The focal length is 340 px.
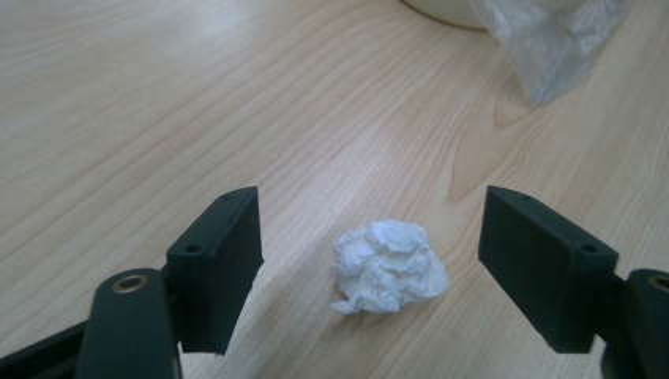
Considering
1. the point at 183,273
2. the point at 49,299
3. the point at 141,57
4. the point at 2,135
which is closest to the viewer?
the point at 183,273

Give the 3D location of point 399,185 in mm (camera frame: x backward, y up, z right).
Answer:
(-160, 2, 30)

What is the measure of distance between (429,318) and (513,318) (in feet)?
0.113

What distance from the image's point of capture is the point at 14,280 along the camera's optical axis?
12.5 cm

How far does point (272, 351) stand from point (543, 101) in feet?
0.622

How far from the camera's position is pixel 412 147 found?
0.171m

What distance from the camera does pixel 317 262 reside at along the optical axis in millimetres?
139

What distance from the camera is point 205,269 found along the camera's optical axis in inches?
2.62

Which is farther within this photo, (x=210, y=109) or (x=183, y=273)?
(x=210, y=109)

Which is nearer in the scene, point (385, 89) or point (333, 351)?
point (333, 351)

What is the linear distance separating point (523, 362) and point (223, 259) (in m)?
0.120

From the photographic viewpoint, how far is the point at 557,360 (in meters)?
0.129

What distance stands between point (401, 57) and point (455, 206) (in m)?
0.098

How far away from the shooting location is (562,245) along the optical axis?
0.229ft

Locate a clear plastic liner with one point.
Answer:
(554, 38)

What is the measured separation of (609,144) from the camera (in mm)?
184

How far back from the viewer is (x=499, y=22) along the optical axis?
0.568ft

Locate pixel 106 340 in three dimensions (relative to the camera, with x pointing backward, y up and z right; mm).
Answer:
(-52, -23, -35)
